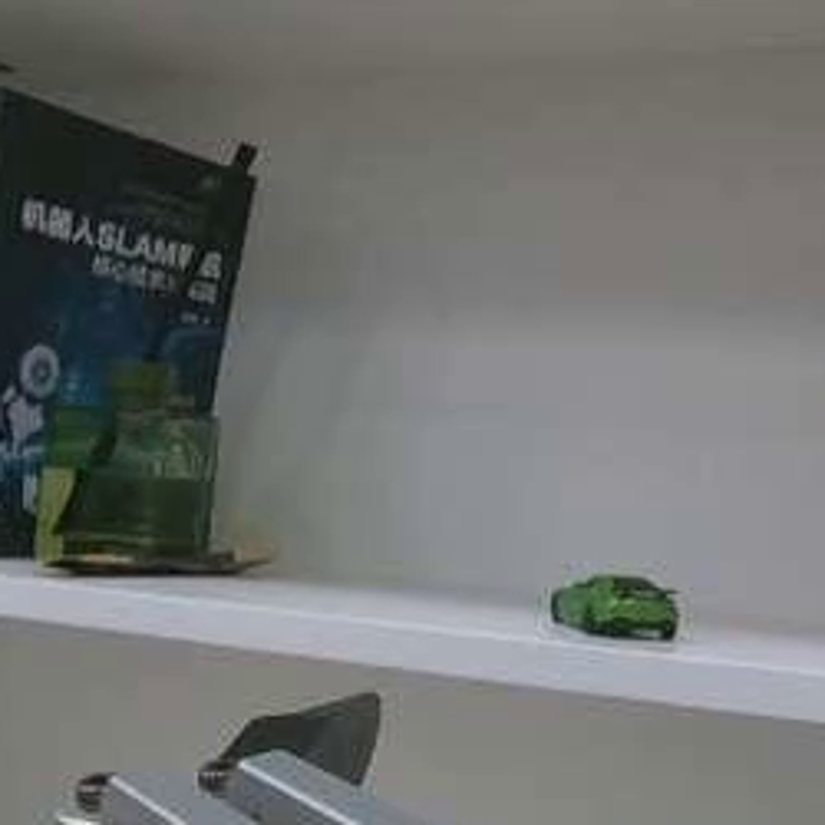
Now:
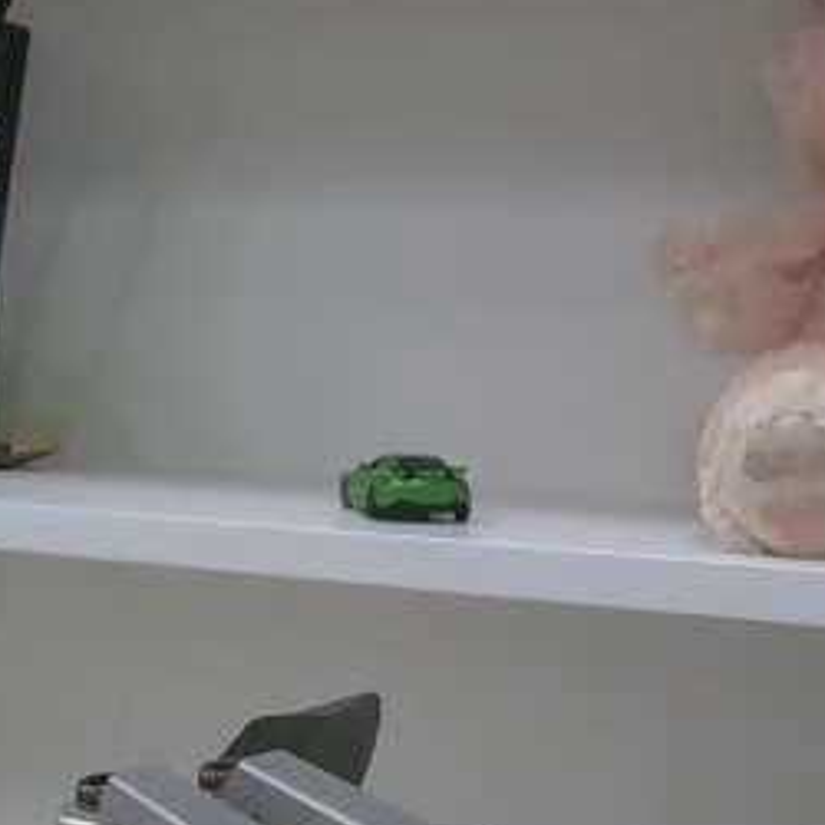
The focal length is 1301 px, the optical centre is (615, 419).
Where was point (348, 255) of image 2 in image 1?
[540, 387]
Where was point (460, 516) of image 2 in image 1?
[666, 634]
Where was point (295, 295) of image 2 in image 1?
[489, 422]
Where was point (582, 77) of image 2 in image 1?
[764, 229]
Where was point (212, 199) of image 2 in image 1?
[416, 332]
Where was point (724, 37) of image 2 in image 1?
out of view
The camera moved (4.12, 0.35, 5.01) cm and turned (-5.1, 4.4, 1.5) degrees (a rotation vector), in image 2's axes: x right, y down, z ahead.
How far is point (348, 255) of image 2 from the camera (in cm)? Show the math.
Match in image 1: (540, 387)
Lens distortion: small
With the camera's turn undone = (540, 387) rotated by (5.1, -4.4, -1.5) degrees = (436, 273)
Parallax in x = 436 − 348 = 88 px
Pixels from centre = 436 − 615 = -179 px
Depth = (focal length × move right − pixels from centre × move ahead) / parallax = (1301 × 4.12 − (-179) × 5.01) / 88 = (5360.12 − (-896.79)) / 88 = 6256.91 / 88 = 71.1 cm
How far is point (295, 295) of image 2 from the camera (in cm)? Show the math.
Match in image 1: (489, 422)
Lens distortion: small
With the camera's turn undone = (489, 422) rotated by (5.1, -4.4, -1.5) degrees = (385, 310)
Parallax in x = 385 − 295 = 90 px
Pixels from centre = 385 − 615 = -230 px
Depth = (focal length × move right − pixels from centre × move ahead) / parallax = (1301 × 4.12 − (-230) × 5.01) / 90 = (5360.12 − (-1152.3)) / 90 = 6512.42 / 90 = 72.4 cm
